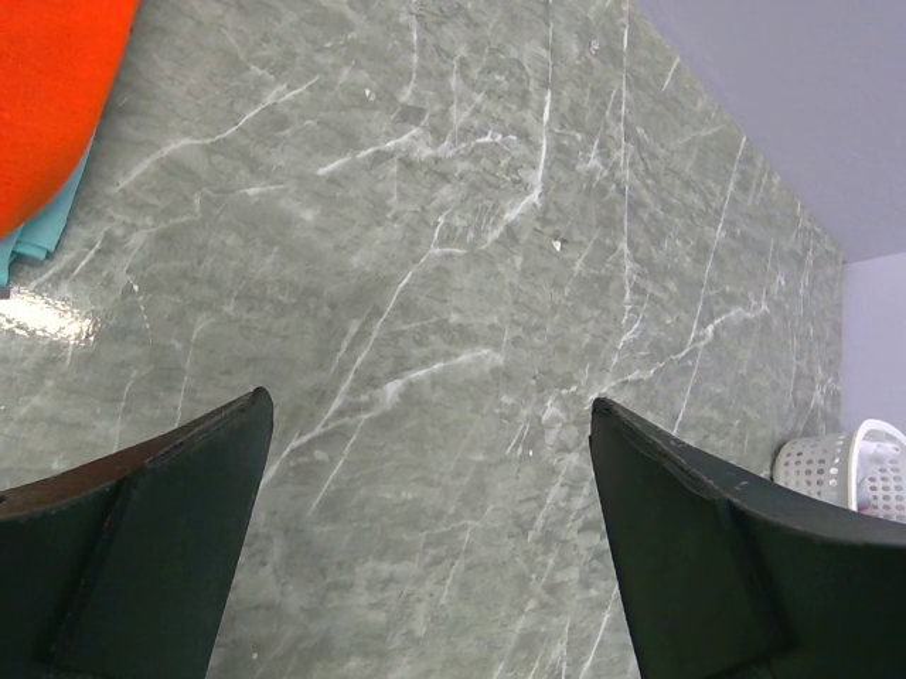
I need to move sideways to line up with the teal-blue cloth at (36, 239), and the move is 15.8 cm to the left.
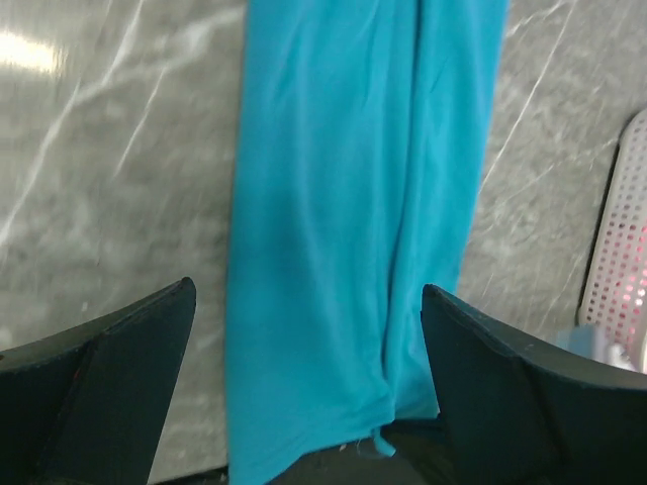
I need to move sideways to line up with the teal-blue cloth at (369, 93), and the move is 3.5 cm to the right.
